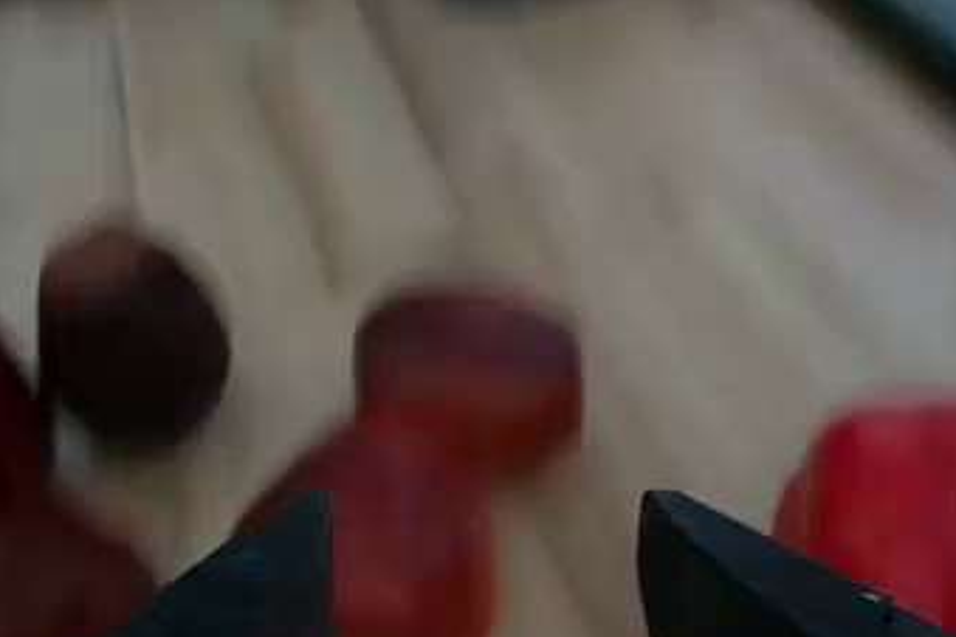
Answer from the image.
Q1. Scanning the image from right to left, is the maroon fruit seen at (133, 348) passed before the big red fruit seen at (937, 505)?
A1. No

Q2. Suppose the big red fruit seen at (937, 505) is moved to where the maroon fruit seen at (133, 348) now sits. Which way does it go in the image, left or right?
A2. Left

